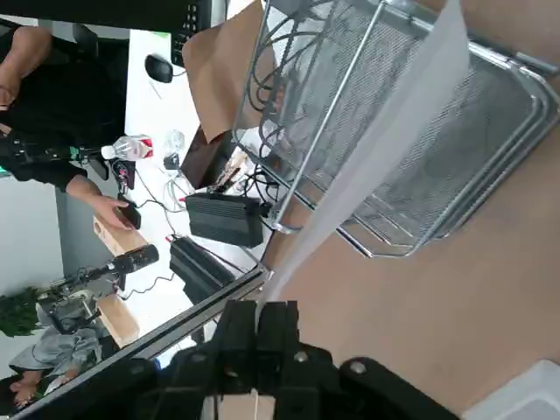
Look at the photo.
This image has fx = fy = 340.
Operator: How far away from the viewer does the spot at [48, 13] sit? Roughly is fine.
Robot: 493 mm
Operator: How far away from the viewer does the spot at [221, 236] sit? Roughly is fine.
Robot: 900 mm
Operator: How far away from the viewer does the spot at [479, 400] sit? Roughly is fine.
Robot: 634 mm
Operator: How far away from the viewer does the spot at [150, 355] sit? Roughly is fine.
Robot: 667 mm
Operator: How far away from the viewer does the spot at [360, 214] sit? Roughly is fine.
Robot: 541 mm
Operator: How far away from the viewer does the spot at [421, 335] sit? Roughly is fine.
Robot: 671 mm
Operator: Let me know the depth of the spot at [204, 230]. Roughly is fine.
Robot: 945 mm
